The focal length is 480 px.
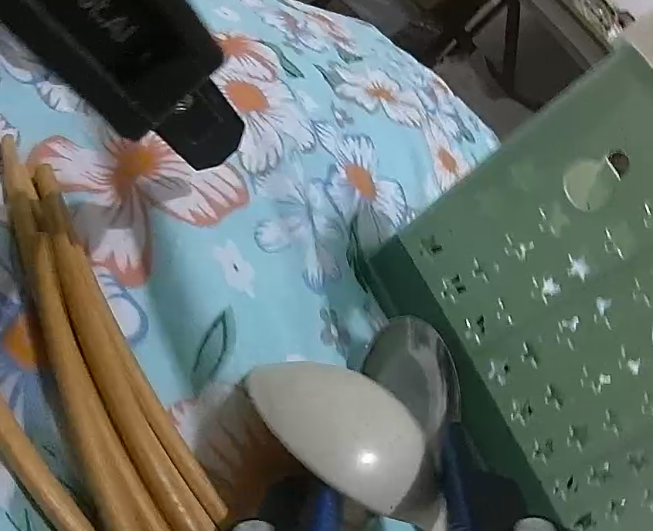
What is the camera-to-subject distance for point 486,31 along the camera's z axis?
1.882 meters

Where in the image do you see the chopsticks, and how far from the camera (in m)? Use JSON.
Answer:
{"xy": [85, 373], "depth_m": 0.099}

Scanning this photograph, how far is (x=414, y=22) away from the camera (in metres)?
1.206

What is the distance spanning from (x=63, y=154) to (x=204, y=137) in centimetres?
5.5

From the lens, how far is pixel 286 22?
11.49 inches

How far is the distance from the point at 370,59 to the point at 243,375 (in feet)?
0.936

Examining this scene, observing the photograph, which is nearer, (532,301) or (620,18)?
(532,301)

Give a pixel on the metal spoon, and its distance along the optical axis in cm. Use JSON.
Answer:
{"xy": [413, 357], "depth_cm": 14.5}

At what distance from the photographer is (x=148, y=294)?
127mm

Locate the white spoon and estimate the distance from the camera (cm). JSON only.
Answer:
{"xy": [348, 426], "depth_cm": 9.9}

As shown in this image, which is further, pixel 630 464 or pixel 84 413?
pixel 630 464

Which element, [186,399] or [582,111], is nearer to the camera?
[186,399]

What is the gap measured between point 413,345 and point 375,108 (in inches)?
6.93

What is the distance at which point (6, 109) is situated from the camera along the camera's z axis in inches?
4.92

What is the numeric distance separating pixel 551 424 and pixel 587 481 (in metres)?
0.028

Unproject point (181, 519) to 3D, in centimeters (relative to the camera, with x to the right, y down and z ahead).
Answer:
(-3.4, 5.5, 9.2)

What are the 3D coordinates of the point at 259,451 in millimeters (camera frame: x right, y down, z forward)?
(-18, 47, 114)

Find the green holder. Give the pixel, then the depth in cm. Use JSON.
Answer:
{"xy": [618, 357], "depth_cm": 13.9}

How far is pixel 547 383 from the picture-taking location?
15.7 centimetres

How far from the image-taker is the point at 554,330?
15.4cm

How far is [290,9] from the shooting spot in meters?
0.332
